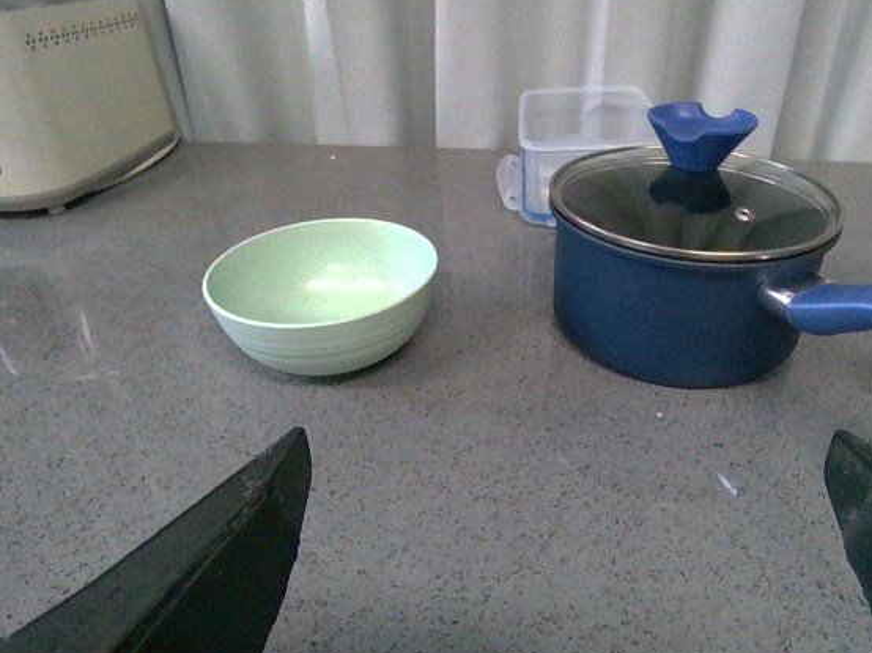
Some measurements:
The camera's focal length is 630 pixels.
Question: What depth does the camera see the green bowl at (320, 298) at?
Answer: about 41.9 cm

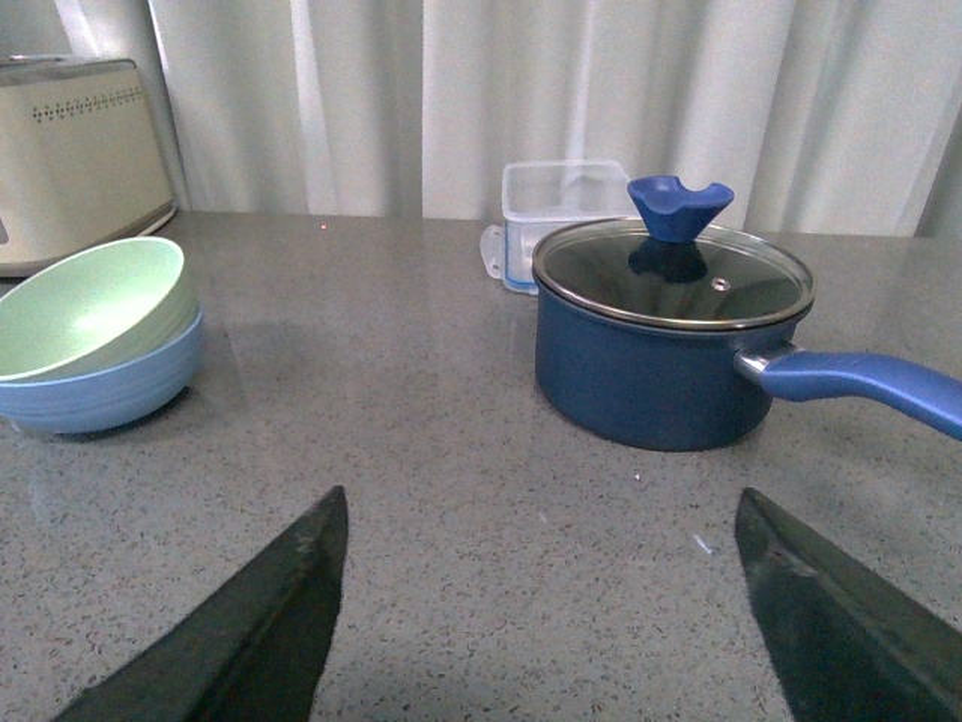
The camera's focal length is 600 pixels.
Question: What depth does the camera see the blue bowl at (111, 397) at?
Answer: about 33.5 cm

